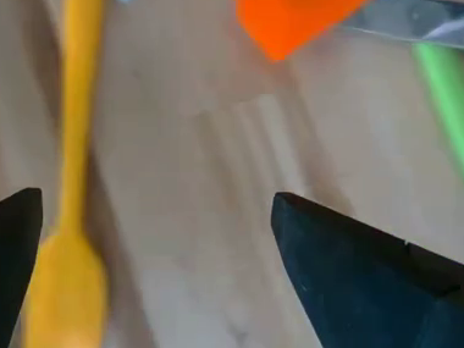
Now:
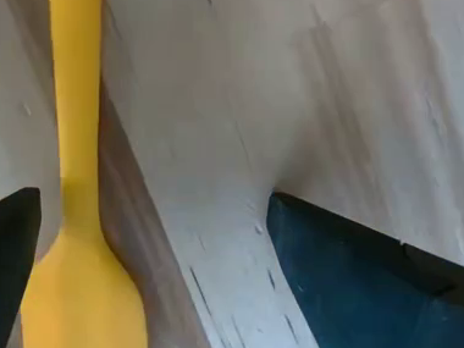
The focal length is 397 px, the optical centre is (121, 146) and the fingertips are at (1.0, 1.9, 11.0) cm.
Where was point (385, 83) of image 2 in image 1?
[240, 144]
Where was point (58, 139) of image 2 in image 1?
[61, 168]
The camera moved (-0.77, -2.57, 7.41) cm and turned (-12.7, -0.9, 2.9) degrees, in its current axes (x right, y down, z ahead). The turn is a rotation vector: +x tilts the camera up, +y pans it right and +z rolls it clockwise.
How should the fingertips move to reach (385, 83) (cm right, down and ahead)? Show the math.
In image 1: (240, 144)
Lens distortion: small
With the camera's turn undone = (240, 144) rotated by (12.7, 0.9, -2.9) degrees = (248, 48)
Disparity in x = 248 - 385 = -137 px
Pixels from centre = 248 - 121 = 127 px
Depth = (focal length * move right - pixels from centre * move ahead) / disparity = (397 * (-0.77) - 127 * 7.41) / (-137) = (-305.69 - 941.07) / (-137) = -1246.76 / (-137) = 9.1 cm
Right of the camera = (x - centre x) * depth / focal length = (385 - 121) * 9.1 / 397 = 6.1 cm
Down from the camera = (y - centre y) * depth / focal length = (83 - 146) * 9.1 / 397 = -1.4 cm
From the fingertips = (right, down, depth) - fingertips = (6.1, -1.4, 9.1) - (1.0, 1.9, 11.0) = (5.1, -3.3, -1.9) cm
If I closed now, would that point be between the fingertips? no
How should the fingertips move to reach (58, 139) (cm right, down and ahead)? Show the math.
In image 1: (61, 168)
Lens distortion: small
With the camera's turn undone = (61, 168) rotated by (12.7, 0.9, -2.9) degrees = (66, 82)
Disparity in y = 82 - 139 = -57 px
Pixels from centre = 82 - 146 = -64 px
Depth = (focal length * move down - pixels from centre * move ahead) / disparity = (397 * (-2.57) - (-64) * 7.41) / (-57) = (-1020.29 - (-474.24)) / (-57) = -546.05 / (-57) = 9.6 cm
Right of the camera = (x - centre x) * depth / focal length = (58 - 121) * 9.6 / 397 = -1.5 cm
Down from the camera = (y - centre y) * depth / focal length = (139 - 146) * 9.6 / 397 = -0.2 cm
From the fingertips = (right, down, depth) - fingertips = (-1.5, -0.2, 9.6) - (1.0, 1.9, 11.0) = (-2.5, -2.1, -1.4) cm
If I closed now, would that point be between the fingertips? no
